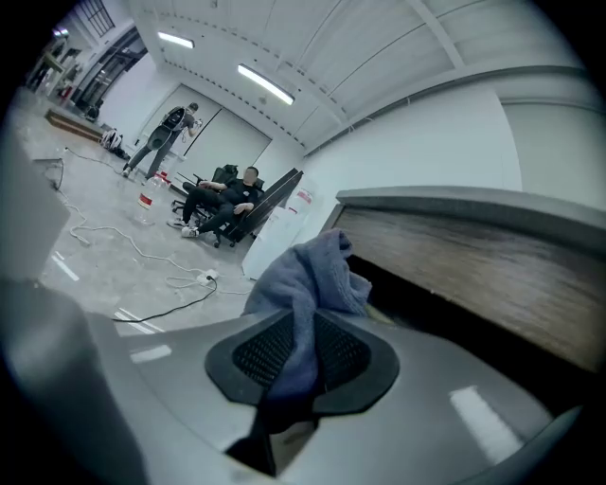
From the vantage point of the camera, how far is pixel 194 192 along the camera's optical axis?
128.8 cm

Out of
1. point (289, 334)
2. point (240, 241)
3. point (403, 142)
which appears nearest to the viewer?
point (289, 334)

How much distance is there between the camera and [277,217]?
142.1cm

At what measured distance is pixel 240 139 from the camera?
9.054 feet

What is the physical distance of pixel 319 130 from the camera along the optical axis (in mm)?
2501

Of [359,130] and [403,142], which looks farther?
[359,130]

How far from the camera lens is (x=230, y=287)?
106.0 centimetres

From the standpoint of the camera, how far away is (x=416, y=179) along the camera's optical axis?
681mm

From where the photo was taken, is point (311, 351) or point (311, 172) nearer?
point (311, 351)

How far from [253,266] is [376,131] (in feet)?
6.692

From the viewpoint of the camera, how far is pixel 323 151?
8.298 ft

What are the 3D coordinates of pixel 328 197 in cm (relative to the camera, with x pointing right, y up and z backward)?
(21.1, 44.8, -143.1)

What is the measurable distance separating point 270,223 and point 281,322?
145.6 cm

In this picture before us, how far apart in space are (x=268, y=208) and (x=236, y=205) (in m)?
0.669

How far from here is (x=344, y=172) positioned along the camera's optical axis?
142.0 cm

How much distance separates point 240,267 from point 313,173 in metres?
1.814

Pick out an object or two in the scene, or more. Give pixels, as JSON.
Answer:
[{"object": "standing person", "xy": [171, 134]}]

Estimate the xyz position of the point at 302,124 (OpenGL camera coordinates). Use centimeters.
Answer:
(-11.5, 250.7, -256.4)
